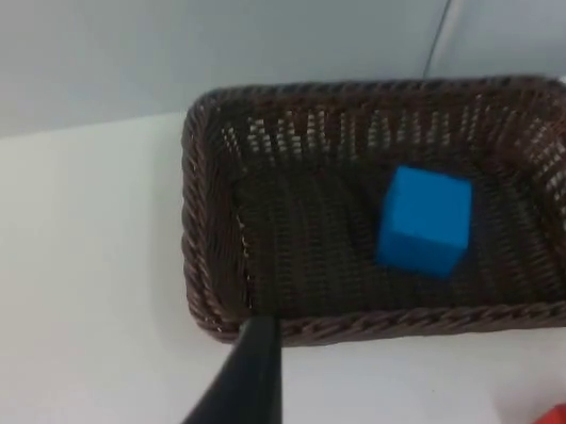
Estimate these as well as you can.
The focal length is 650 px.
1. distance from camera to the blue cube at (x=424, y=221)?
Around 41.1 cm.
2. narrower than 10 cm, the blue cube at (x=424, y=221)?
yes
